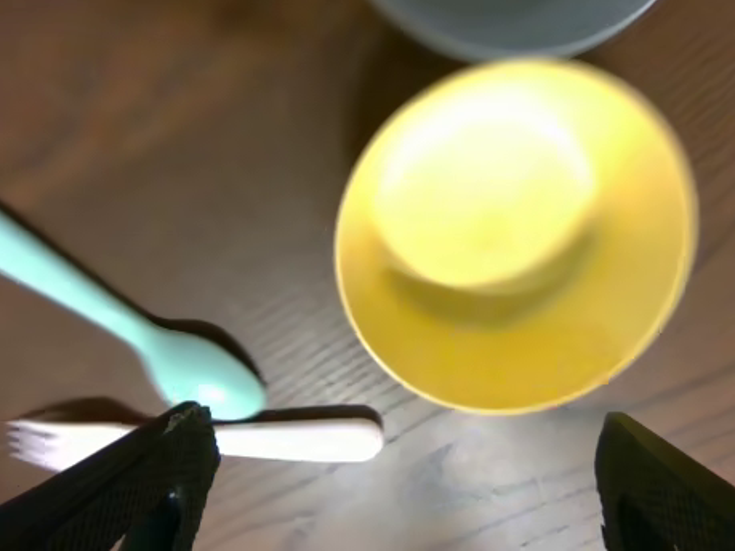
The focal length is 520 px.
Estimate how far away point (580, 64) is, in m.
0.19
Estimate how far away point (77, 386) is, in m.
0.22
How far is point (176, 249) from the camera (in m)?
0.20
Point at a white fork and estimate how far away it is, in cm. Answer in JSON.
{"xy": [53, 446], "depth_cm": 22.3}
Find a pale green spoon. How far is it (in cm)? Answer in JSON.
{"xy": [191, 367], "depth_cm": 20.7}
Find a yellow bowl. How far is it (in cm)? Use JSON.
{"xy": [505, 329], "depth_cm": 21.0}
